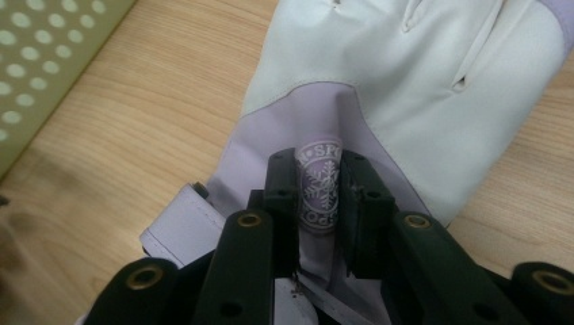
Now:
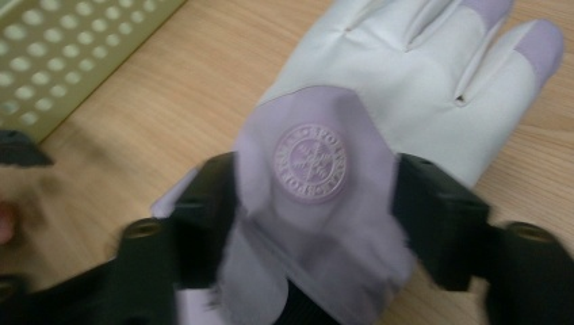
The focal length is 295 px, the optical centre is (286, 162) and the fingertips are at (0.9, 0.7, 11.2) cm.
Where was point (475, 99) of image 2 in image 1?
[477, 79]
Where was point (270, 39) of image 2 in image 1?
[238, 27]
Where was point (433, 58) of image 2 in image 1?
[437, 34]
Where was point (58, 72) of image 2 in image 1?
[7, 96]
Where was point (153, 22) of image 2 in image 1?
[107, 24]
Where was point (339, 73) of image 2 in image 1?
[333, 63]
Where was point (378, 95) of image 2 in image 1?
[378, 86]
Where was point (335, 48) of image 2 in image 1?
[325, 28]
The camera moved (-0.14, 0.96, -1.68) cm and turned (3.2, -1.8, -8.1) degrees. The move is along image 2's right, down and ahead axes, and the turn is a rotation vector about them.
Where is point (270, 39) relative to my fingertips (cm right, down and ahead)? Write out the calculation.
In image 1: (238, 27)
Lens distortion: small
With the camera's turn undone = (238, 27) rotated by (-3.2, 1.8, 8.1) degrees = (266, 42)
Disparity in x = 266 - 270 = -4 px, too small to triangulate
Depth by eye ≈ 24.5 cm
Right of the camera = (x - centre x) × depth / focal length = (270 - 286) × 24.5 / 295 = -1.3 cm
Down from the camera = (y - centre y) × depth / focal length = (39 - 162) × 24.5 / 295 = -10.2 cm
From the fingertips = (right, down, depth) - fingertips = (-1.3, -10.2, 24.5) - (0.9, 0.7, 11.2) = (-2.2, -10.9, 13.3) cm
Between the fingers? no
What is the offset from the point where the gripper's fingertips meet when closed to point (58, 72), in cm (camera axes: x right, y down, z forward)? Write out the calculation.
In image 1: (7, 96)
Lens distortion: small
With the camera's turn undone = (7, 96) rotated by (-3.2, 1.8, 8.1) degrees = (38, 78)
Disparity in x = 38 - 58 = -20 px
Pixels from centre = 38 - 286 = -248 px
Depth = (focal length × move right - pixels from centre × move ahead) / disparity = (295 × (-0.14) - (-248) × (-1.68)) / (-20) = (-41.3 - 416.64) / (-20) = -457.94 / (-20) = 22.9 cm
Right of the camera ≈ -17.9 cm
Down from the camera ≈ -7.0 cm
From the fingertips = (right, down, depth) - fingertips = (-17.9, -7.0, 22.9) - (0.9, 0.7, 11.2) = (-18.8, -7.7, 11.7) cm
Between the fingers? no
